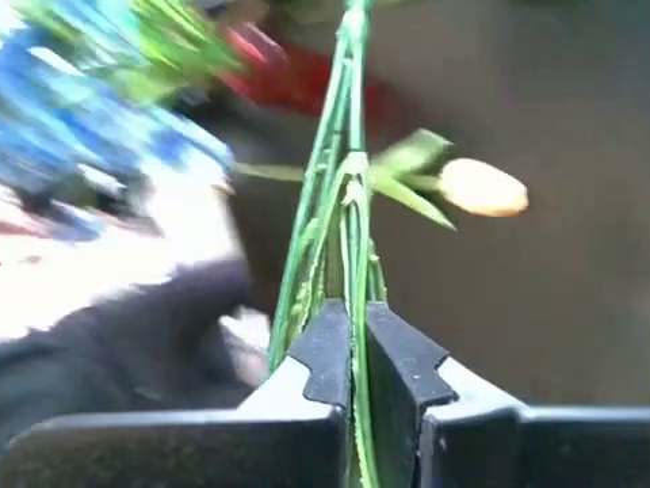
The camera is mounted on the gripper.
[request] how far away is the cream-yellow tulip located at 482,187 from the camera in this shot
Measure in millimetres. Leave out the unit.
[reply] 341
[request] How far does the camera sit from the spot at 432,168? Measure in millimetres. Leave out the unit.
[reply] 367
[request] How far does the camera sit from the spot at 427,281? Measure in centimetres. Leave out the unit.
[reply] 37.6
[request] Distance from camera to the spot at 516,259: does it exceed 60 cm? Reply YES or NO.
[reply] NO
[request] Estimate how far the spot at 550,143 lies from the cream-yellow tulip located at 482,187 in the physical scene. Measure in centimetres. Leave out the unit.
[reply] 5.6
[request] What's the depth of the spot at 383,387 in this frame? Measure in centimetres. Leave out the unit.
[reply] 7.9
